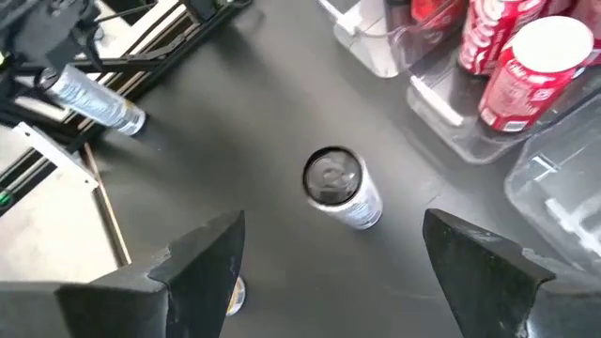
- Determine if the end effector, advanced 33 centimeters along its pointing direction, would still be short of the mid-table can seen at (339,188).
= No.
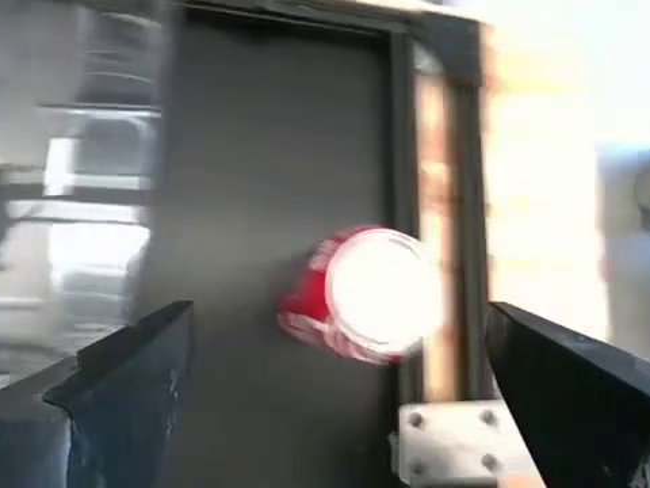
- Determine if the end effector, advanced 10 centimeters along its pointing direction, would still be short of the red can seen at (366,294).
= No.
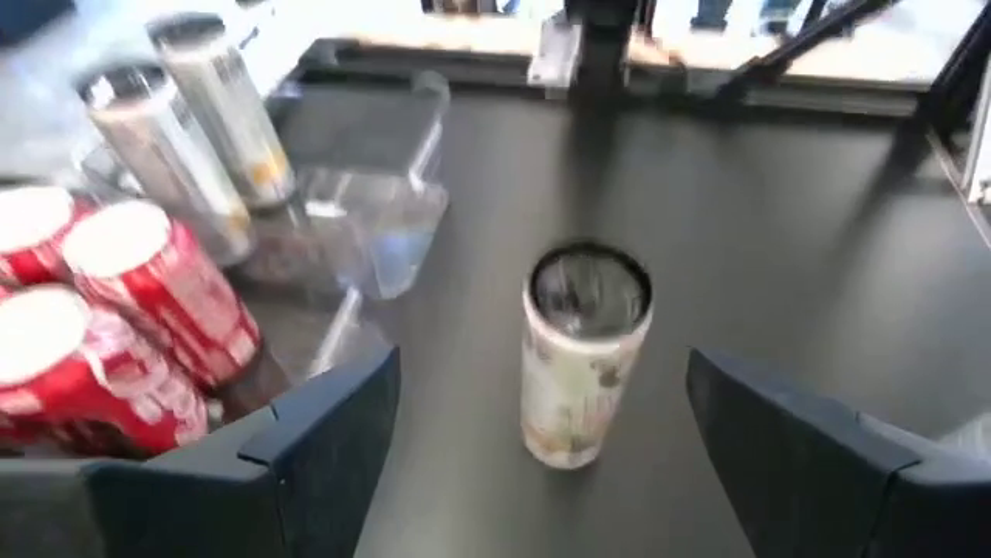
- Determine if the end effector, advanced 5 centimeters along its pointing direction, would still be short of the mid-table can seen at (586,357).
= Yes.
